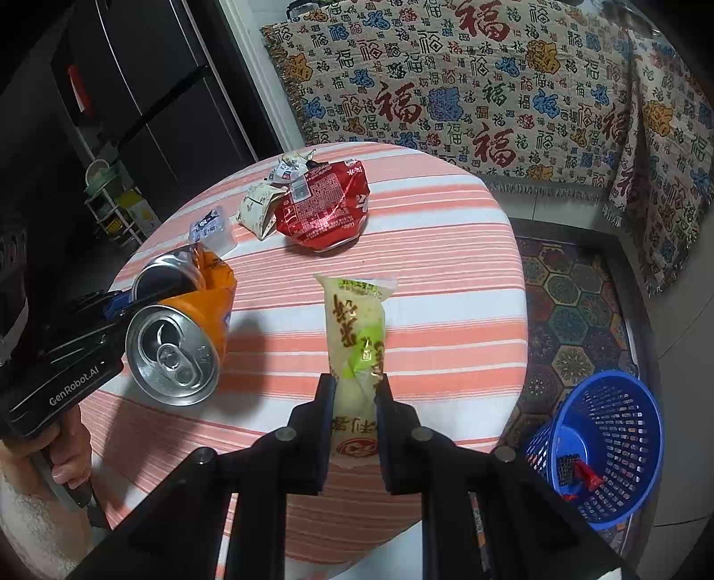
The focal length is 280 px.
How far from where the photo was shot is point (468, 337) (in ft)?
0.578

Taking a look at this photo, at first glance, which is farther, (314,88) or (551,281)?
(551,281)

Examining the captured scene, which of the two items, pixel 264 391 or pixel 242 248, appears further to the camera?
pixel 242 248

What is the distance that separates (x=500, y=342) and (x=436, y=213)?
15.7cm

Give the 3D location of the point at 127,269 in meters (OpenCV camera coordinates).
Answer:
(-0.451, -0.078, 0.418)

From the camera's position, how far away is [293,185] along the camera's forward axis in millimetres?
259

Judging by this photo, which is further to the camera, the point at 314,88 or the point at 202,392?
the point at 314,88

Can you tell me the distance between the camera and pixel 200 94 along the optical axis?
0.571 m

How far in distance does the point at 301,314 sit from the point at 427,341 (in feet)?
0.342

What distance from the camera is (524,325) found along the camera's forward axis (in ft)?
0.556

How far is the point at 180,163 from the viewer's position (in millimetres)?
841

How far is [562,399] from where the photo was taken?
19.19 inches

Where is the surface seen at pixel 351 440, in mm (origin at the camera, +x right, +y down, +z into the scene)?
(0, 52, 100)

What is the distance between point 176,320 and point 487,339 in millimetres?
186

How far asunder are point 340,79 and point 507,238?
2.077ft

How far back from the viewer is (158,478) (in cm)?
15.7

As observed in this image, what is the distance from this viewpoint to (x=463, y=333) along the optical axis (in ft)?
0.587

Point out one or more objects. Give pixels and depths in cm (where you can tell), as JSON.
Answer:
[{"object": "yellow-green snack wrapper", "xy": [357, 321], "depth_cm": 11.6}, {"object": "blue mesh basket", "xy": [633, 415]}, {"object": "can", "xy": [178, 344], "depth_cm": 11.2}]
